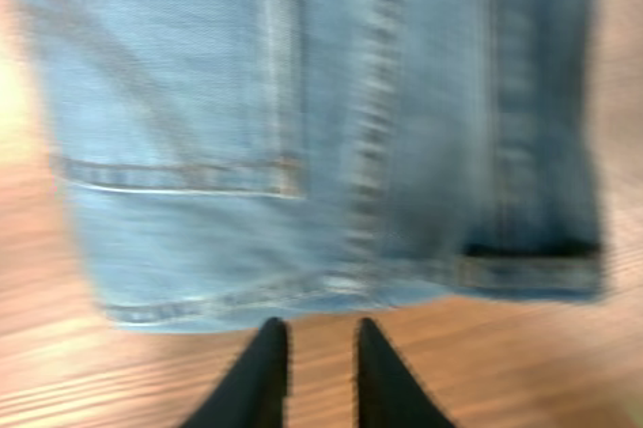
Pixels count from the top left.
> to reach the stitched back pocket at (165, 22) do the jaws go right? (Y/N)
N
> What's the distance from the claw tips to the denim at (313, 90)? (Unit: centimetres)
14.2 cm
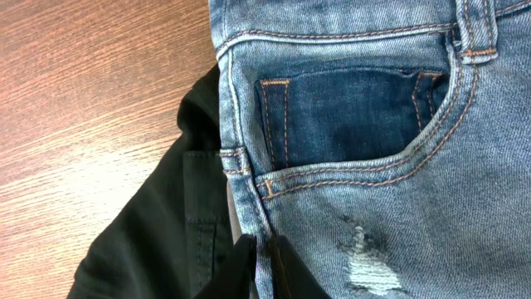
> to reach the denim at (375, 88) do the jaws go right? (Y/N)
Y
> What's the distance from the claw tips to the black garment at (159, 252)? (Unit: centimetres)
8.7 cm
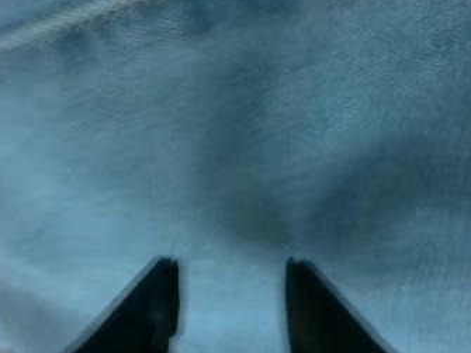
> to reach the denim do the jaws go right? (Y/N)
Y
